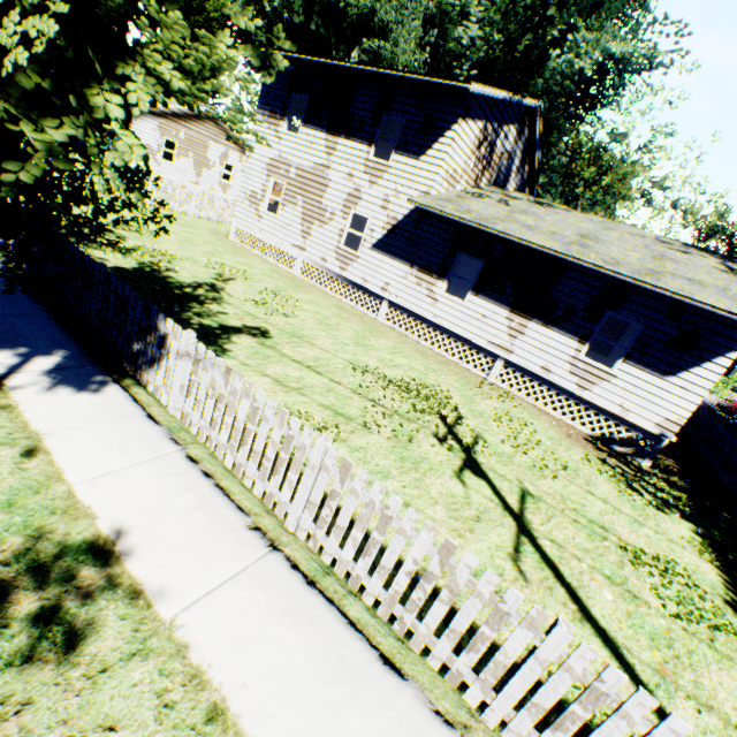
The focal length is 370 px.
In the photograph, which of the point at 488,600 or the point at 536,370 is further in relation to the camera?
the point at 536,370

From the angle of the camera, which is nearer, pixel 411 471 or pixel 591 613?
pixel 591 613

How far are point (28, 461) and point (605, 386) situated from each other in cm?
1287

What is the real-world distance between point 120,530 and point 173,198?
21.4m

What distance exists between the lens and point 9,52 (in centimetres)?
213

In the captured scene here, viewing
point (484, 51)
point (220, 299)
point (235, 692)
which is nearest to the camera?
point (235, 692)

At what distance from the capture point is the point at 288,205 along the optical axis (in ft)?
55.3

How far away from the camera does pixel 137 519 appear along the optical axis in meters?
3.58

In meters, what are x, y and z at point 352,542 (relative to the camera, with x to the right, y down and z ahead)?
(-0.16, 1.76, 3.71)

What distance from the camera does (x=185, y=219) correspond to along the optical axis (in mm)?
20109

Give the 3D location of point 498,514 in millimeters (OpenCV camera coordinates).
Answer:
(2113, 2377, 6012)

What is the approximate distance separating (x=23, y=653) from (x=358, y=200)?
1525cm

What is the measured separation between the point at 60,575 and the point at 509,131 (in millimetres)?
19399

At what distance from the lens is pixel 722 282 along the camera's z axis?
10.2m

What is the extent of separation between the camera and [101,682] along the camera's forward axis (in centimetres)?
246

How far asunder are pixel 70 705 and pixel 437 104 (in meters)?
15.9

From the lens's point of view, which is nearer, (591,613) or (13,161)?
(13,161)

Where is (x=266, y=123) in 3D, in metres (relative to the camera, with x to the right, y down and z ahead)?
(-4.70, -11.28, 16.98)

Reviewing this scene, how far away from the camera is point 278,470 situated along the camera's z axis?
4.18 m

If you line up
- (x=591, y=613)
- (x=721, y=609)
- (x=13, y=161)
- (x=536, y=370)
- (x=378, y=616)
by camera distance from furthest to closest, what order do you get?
(x=536, y=370)
(x=721, y=609)
(x=591, y=613)
(x=378, y=616)
(x=13, y=161)

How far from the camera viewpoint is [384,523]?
11.4ft

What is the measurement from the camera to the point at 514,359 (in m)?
12.3

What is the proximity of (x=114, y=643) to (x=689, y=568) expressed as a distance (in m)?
8.76
